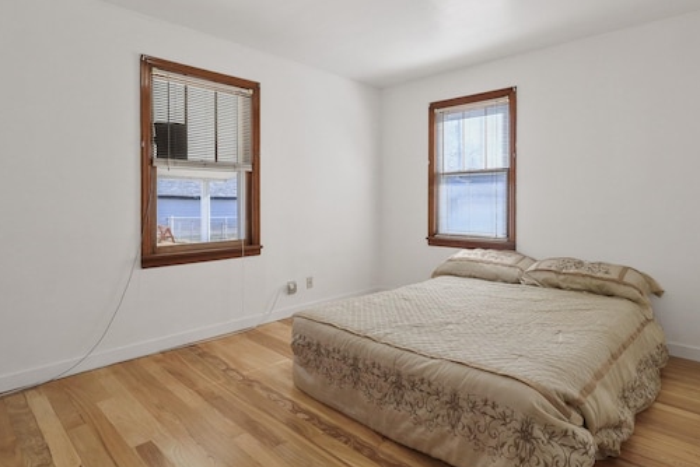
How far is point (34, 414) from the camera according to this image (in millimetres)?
2478

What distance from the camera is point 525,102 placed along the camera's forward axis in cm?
377

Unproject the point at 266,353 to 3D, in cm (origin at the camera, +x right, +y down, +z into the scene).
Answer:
(-65, 95, 333)

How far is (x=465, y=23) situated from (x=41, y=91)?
307cm

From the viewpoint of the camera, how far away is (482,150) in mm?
4183

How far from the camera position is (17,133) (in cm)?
273

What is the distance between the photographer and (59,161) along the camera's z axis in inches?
114

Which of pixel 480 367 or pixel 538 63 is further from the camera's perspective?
pixel 538 63

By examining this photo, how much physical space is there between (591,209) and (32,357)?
171 inches

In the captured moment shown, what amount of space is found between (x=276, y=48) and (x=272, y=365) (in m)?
2.81

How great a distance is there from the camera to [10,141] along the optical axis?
2705 millimetres

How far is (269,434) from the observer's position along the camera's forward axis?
2194mm

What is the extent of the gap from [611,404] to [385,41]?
3155 mm

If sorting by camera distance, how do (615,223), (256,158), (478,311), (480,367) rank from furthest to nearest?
(256,158)
(615,223)
(478,311)
(480,367)

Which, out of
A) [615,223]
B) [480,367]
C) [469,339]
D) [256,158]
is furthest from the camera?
[256,158]

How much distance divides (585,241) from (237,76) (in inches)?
135

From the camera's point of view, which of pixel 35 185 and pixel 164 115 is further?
pixel 164 115

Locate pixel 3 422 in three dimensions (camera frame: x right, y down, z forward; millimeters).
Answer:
(-1895, 1038, 2396)

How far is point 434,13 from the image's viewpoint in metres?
2.99

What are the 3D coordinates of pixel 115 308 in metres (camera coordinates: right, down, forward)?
(-1.75, 0.56, 3.19)

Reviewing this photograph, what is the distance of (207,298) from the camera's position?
3678mm

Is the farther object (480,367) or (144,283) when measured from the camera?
(144,283)

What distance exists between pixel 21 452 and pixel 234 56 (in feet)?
10.3
